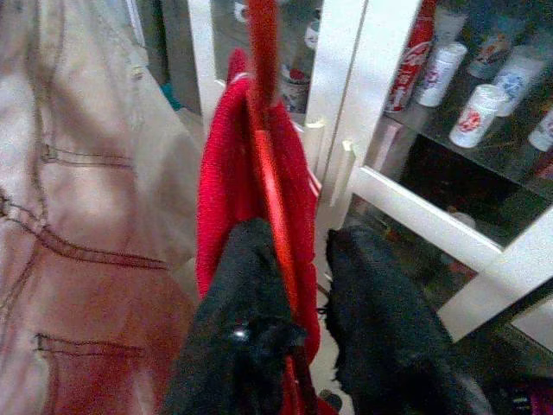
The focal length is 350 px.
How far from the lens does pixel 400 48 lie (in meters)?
0.462

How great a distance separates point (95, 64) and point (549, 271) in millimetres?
588

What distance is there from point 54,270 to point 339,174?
504 millimetres

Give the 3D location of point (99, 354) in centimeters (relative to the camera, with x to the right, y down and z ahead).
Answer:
(-12.6, 10.7, 24.9)

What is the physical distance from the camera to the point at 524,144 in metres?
0.525

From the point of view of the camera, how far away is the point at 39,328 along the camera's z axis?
0.661 ft

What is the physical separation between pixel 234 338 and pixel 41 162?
200 millimetres

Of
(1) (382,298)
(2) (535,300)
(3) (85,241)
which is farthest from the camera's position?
(2) (535,300)

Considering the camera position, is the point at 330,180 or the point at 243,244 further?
the point at 330,180

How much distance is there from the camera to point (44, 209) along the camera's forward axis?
20.2 centimetres

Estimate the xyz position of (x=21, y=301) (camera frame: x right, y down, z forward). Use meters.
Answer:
(-0.140, 0.053, 0.191)

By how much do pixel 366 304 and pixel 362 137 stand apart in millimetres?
544

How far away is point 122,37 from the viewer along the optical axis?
0.304 m

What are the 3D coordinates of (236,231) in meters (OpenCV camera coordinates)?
(-0.010, 0.007, 0.089)

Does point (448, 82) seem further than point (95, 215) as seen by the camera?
Yes

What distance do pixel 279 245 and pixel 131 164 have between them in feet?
0.802

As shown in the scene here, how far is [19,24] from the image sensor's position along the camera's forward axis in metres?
0.200

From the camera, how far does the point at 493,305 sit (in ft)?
1.926

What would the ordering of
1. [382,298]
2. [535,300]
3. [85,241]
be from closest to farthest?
[382,298] → [85,241] → [535,300]

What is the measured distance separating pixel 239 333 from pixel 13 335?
0.190 meters

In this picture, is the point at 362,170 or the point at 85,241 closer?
the point at 85,241

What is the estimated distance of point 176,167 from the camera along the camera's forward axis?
0.395 meters

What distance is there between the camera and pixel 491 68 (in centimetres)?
58.8
